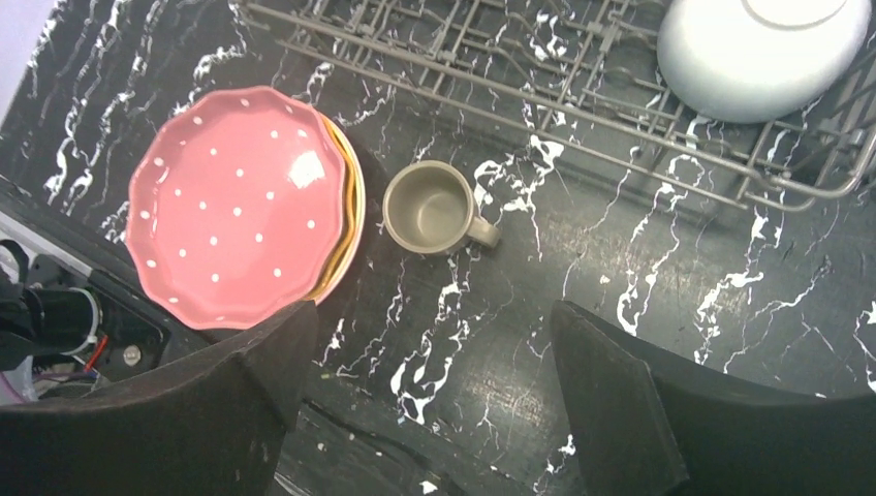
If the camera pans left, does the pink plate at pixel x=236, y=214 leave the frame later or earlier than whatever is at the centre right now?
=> later
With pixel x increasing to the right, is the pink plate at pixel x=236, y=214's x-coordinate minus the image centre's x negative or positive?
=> negative
